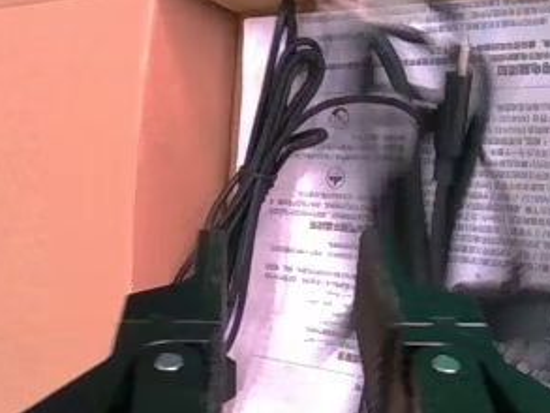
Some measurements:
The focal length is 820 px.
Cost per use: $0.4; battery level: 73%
Checking: how far is the white printed sheet at (547, 143) from my camera right now, in centimetres? Just the number.
25.4

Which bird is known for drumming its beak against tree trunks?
The woodpecker

How much is the distance from the white printed sheet at (547, 143) to pixel (100, 136), in centimetres? Just the number.
16.0

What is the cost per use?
The cost per use is $0.4.

How much is the distance from pixel (511, 122) to pixel (160, 169), in centimetres? Just the number.
12.6

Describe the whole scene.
Two dark gripper jaws reach in from the bottom of the view towards some black cables. Behind the cables is white paper covered in small print, and an orange-looking surface like the side of a box fills the left. Parts of the right side are blurred.

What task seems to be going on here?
Probably handling or sorting cables

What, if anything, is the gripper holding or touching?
The jaws are apart with black cables close to them, but it isn't clear whether they are touching any.

